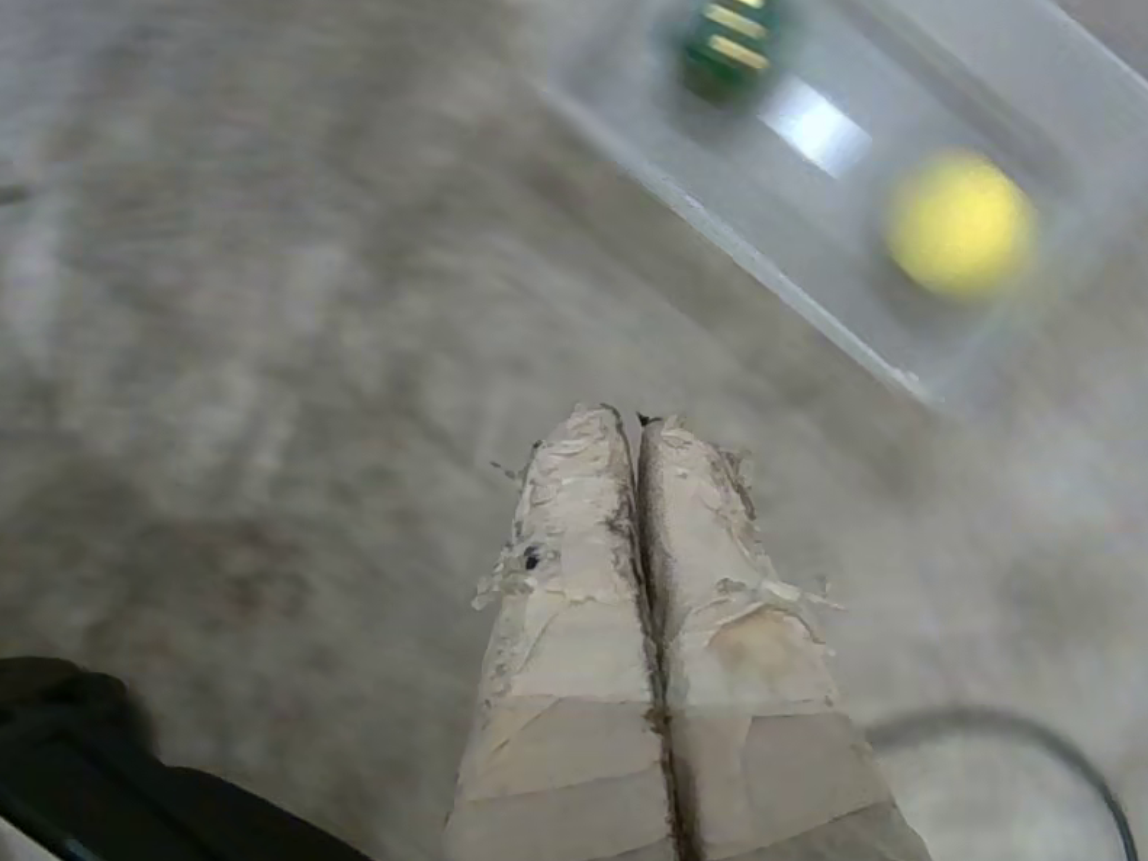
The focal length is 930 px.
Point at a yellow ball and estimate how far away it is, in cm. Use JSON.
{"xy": [962, 224], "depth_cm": 45.8}
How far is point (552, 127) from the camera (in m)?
0.518
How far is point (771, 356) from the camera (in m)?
0.524
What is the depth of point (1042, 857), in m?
0.543
